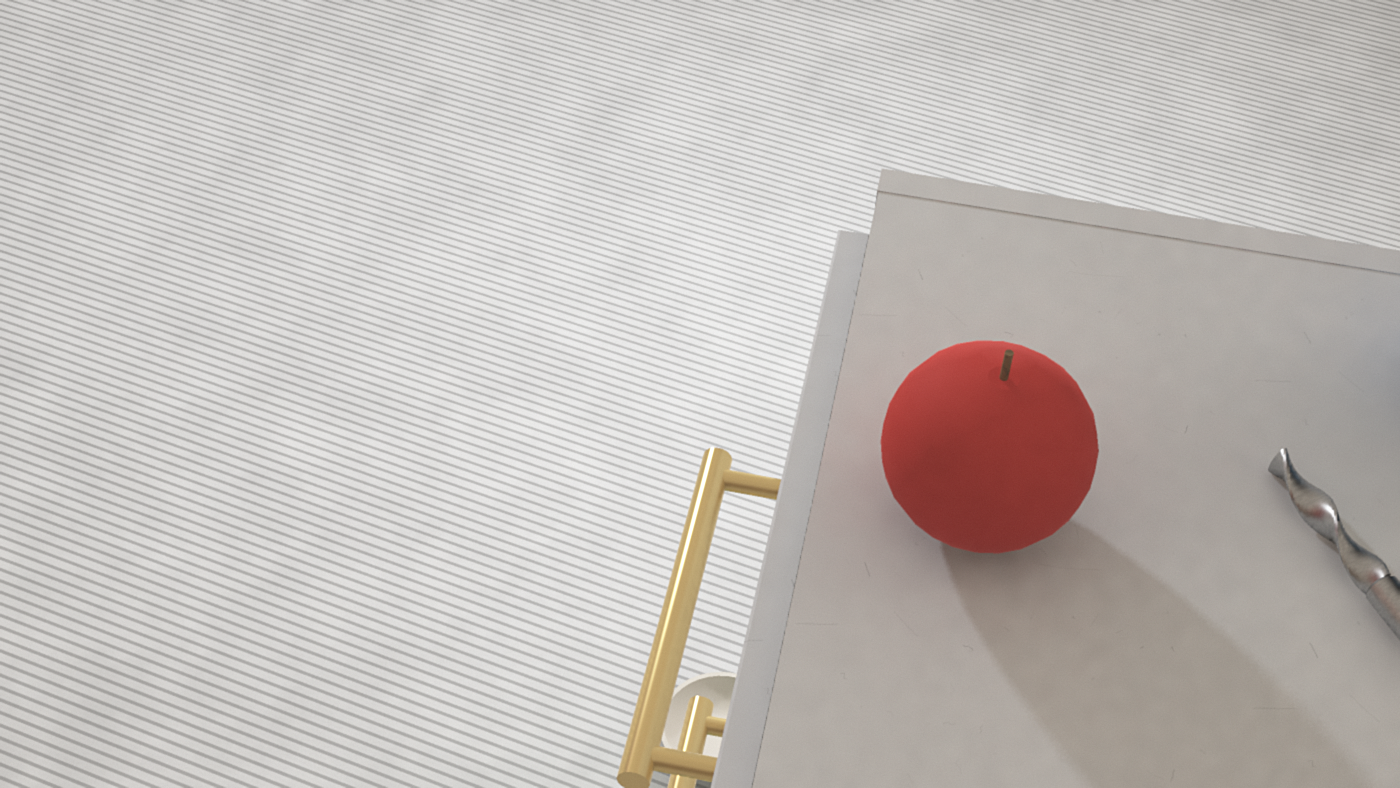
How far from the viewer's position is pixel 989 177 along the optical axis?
169.1cm

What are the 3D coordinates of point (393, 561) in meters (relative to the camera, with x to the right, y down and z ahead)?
(-0.218, 0.119, 1.379)

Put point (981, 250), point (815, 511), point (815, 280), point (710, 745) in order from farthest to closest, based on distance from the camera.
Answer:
point (815, 280) → point (710, 745) → point (981, 250) → point (815, 511)

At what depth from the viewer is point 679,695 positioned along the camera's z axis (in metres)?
1.285

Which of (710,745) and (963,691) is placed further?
(710,745)

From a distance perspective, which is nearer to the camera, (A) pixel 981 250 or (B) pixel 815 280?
(A) pixel 981 250

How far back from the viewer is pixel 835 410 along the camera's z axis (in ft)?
2.004

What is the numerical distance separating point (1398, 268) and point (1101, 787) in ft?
0.808

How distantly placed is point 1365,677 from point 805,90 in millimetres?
1272

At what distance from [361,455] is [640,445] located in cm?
20.8

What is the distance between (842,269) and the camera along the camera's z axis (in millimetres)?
676

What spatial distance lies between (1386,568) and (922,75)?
1271mm

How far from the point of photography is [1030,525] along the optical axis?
544 millimetres

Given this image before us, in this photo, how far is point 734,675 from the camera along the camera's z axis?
1.293 metres

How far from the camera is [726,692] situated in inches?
51.07

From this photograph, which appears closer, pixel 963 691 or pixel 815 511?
pixel 963 691

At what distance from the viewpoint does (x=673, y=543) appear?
1.400m

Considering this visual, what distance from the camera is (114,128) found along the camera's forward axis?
1.693 meters

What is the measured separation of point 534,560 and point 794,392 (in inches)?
10.12

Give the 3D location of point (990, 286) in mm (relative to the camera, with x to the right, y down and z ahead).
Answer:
(98, -36, 652)

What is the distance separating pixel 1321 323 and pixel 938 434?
0.591 feet

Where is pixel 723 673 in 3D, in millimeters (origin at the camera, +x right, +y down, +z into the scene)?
(16, 187, 1294)

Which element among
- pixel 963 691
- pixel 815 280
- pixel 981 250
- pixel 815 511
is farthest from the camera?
pixel 815 280
